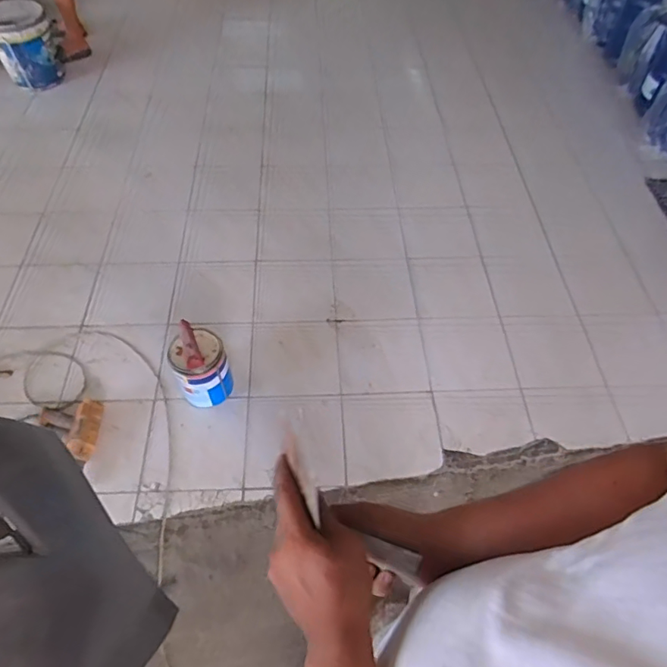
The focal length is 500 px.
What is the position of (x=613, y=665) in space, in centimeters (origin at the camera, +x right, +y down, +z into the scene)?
(12.7, 15.1, 22.8)

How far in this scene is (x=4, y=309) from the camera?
190.3 cm

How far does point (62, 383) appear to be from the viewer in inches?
67.67

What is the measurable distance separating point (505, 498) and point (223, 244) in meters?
1.83

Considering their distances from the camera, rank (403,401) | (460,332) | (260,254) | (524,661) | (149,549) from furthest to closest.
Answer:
1. (260,254)
2. (460,332)
3. (403,401)
4. (149,549)
5. (524,661)

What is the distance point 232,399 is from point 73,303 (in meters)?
0.76

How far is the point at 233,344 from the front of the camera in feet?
5.83

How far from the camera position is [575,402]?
1743mm

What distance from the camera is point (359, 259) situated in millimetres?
2105

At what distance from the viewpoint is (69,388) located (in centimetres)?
170.7

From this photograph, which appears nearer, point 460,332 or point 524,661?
point 524,661

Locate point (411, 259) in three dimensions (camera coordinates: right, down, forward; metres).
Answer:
(0.327, -0.311, 2.106)

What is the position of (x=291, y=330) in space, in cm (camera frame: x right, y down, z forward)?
(-15.6, -1.0, 185.9)

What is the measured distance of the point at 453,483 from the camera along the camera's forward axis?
153.1cm

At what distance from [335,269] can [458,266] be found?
517 mm

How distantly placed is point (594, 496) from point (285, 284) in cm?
161.8

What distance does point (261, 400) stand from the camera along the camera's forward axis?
5.627 feet

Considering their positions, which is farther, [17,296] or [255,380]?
[17,296]

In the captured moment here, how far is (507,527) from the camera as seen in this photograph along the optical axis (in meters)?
0.43

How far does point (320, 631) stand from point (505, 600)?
14.1cm

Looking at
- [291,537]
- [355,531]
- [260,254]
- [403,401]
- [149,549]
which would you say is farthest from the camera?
[260,254]

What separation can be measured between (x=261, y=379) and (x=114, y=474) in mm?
547

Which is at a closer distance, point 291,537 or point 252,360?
point 291,537
